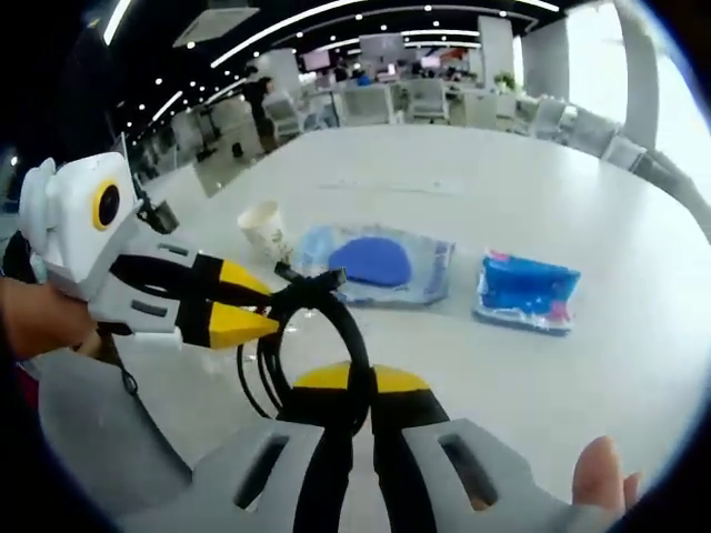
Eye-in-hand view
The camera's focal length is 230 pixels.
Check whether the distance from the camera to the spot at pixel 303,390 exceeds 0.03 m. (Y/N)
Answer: Y
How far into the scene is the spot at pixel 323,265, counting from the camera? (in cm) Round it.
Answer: 32 cm
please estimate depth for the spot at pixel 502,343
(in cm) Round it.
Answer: 21 cm
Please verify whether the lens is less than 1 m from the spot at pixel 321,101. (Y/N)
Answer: N
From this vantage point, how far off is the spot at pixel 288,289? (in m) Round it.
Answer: 0.15 m
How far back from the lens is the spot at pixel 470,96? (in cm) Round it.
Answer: 204 cm
